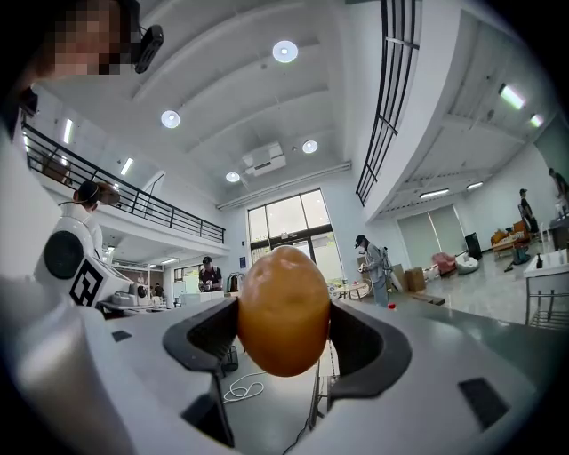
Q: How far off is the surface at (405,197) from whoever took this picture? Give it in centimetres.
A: 312.3 cm
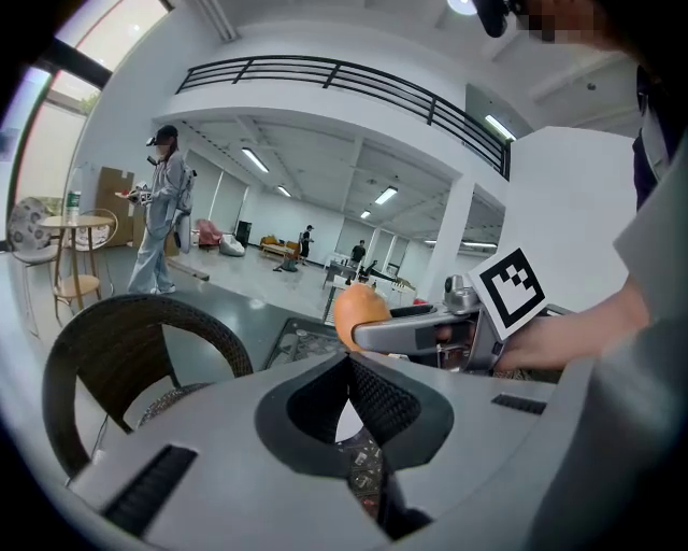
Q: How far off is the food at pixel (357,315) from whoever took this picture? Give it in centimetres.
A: 17.5 cm
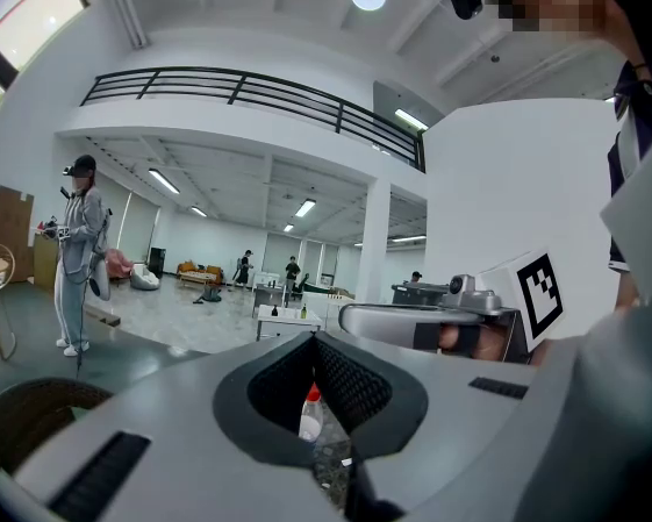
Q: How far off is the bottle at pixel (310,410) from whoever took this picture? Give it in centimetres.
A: 25.7 cm
